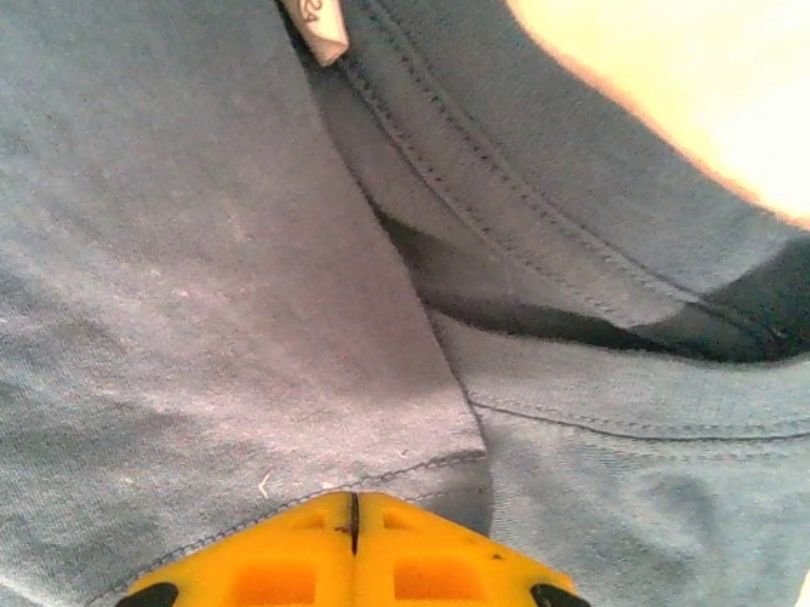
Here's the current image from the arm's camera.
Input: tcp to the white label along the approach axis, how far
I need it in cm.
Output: 2.5 centimetres
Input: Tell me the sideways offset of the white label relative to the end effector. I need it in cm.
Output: left: 0.6 centimetres
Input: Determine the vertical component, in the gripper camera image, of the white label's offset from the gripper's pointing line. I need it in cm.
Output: up: 7.6 centimetres
